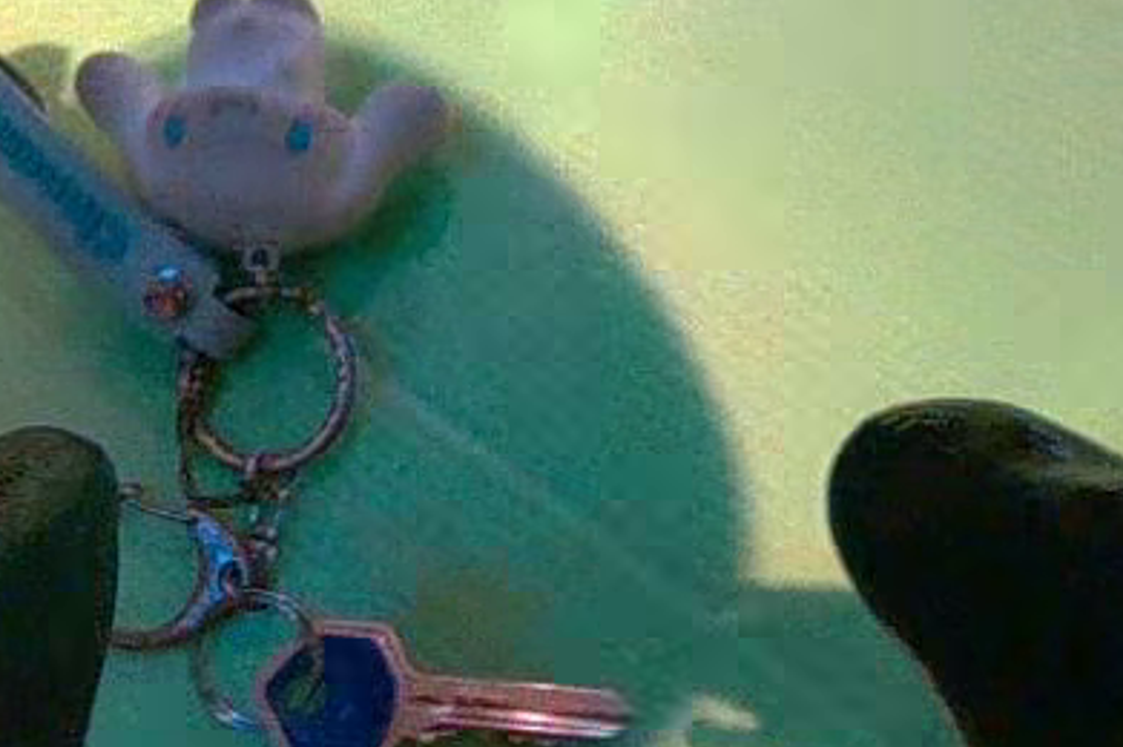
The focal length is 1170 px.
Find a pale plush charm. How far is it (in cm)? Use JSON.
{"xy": [251, 122], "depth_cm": 15.2}
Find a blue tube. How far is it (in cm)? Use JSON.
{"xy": [61, 193], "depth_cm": 16.3}
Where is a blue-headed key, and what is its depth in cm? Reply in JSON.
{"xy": [412, 705], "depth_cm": 14.3}
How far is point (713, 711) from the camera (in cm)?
14.3
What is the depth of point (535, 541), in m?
0.15
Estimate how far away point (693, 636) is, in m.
0.15
